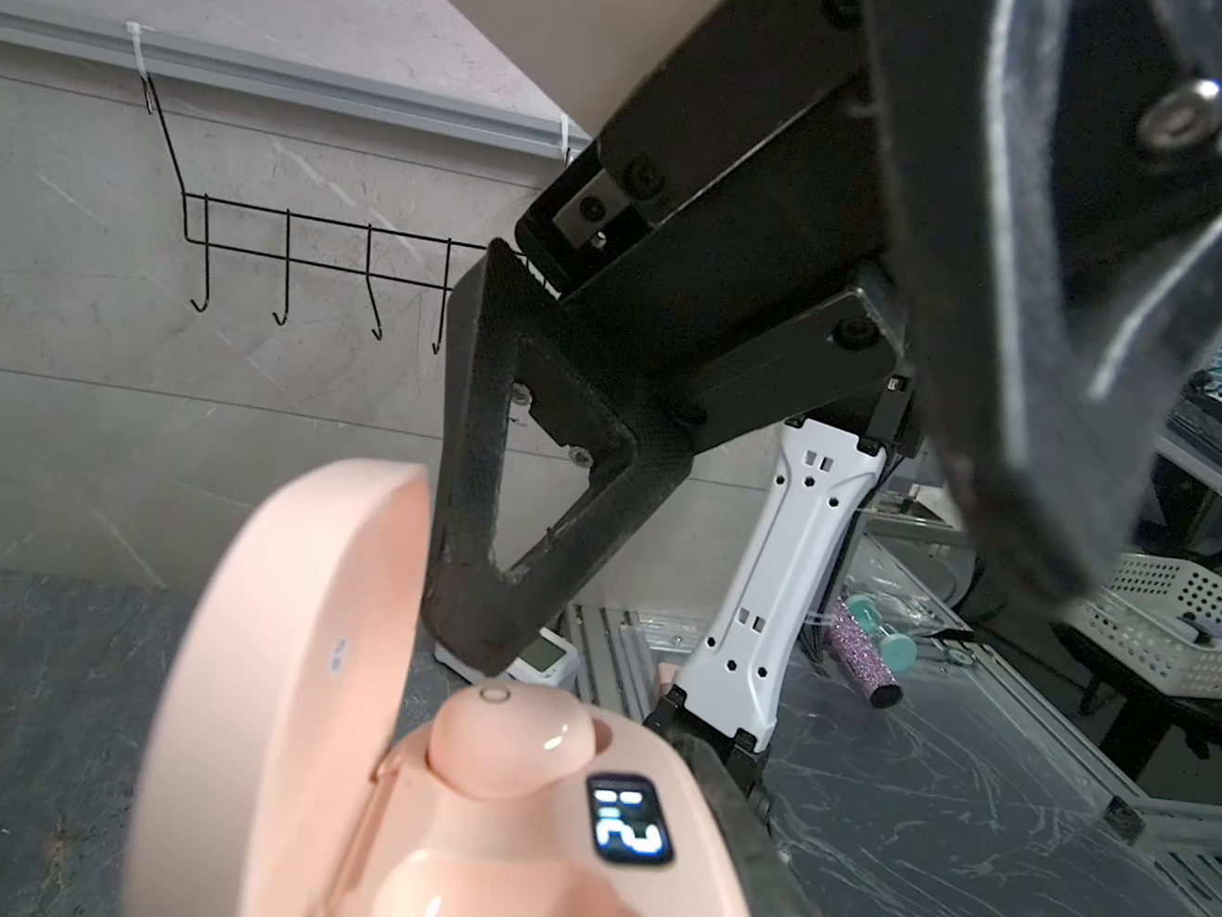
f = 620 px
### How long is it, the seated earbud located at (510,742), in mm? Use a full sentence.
The longest side of the seated earbud located at (510,742) is approximately 21 millimeters.

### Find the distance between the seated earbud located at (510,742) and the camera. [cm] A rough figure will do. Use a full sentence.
From where the picture was taken, the seated earbud located at (510,742) is about 8 centimeters away.

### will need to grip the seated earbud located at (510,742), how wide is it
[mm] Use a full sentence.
The seated earbud located at (510,742) is roughly 14 millimeters across.

